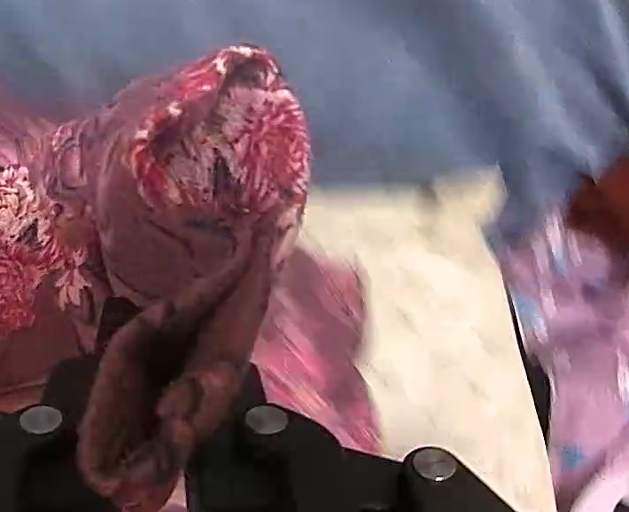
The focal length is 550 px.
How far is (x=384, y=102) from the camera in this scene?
0.393m

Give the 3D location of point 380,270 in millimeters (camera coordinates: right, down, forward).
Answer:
(50, 11, 410)

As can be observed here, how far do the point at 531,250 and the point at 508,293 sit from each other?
12.3 centimetres

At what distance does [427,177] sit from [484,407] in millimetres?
198

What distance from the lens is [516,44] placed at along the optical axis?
398mm

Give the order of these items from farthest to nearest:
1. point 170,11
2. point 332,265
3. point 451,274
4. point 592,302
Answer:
1. point 592,302
2. point 451,274
3. point 332,265
4. point 170,11

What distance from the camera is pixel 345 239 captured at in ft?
1.321

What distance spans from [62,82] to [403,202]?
0.280 metres

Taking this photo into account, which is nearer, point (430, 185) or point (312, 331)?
point (312, 331)

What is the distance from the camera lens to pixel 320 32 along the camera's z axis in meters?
0.332

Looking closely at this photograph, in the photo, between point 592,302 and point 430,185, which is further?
point 592,302

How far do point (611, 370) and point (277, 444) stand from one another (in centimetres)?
54.6

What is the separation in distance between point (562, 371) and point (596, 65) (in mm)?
289

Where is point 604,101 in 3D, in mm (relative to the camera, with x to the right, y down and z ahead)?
(316, -142, 500)

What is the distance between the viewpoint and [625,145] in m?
0.578

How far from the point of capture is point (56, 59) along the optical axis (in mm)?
268

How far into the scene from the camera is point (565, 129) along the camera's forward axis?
0.493m

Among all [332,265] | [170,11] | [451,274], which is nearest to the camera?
[170,11]

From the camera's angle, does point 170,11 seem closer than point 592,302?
Yes

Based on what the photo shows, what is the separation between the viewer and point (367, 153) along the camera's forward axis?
1.371 ft

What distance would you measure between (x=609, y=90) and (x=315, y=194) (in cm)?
34.7

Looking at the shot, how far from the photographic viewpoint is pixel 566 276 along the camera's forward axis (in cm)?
59.6

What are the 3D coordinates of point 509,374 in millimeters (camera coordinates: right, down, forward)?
(180, 108, 464)
